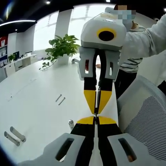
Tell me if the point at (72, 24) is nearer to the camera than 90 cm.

no

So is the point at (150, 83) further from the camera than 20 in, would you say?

no

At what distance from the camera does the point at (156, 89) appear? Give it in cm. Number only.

14.4

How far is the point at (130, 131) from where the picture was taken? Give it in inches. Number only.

6.9

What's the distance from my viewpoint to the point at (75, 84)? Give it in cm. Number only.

43.6

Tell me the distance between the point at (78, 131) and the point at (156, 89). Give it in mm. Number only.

256

